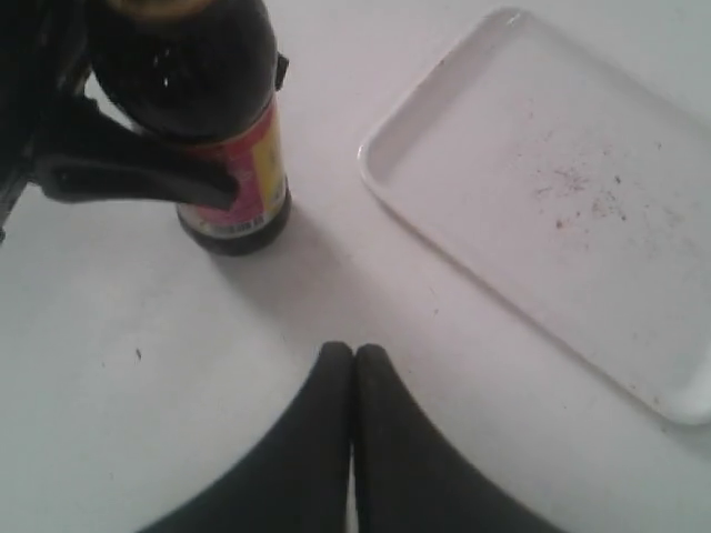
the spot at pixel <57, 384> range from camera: 299 millimetres.
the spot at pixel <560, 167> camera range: 369 millimetres.
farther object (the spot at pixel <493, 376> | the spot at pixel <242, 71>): The spot at pixel <493, 376>.
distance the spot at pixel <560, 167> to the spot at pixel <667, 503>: 206 millimetres.
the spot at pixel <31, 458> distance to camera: 285 millimetres.
